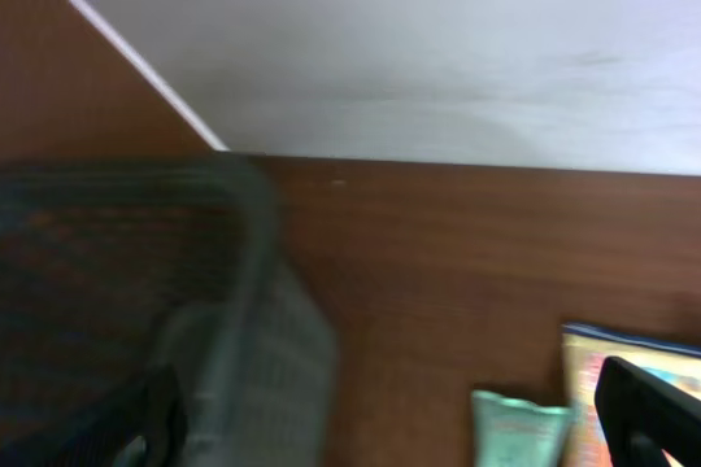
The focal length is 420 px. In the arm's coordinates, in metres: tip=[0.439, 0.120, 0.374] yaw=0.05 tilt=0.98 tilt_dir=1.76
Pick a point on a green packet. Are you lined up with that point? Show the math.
Green packet: at (522, 427)
Spot straight below the gripper: (468, 448)
Error right in the picture ≈ 0.053 m
Error up in the picture ≈ 0.016 m
Picture right, in the arm's axes = (cos(yaw), sin(yaw)) = (cos(0.05), sin(0.05)) = (0.999, 0.050)
Picture up, in the arm's axes = (-sin(yaw), cos(yaw)) = (-0.050, 0.999)
Move = error right * picture right + error up * picture up = 0.053 * (0.999, 0.050) + 0.016 * (-0.050, 0.999) = (0.052, 0.019) m
New position = tip + move = (0.439, 0.120) + (0.052, 0.019) = (0.491, 0.139) m
Length of the move = sqrt(0.052^2 + 0.019^2) = 0.055 m
Lined up (within 0.02 m)? 0.055 >= 0.02, so no
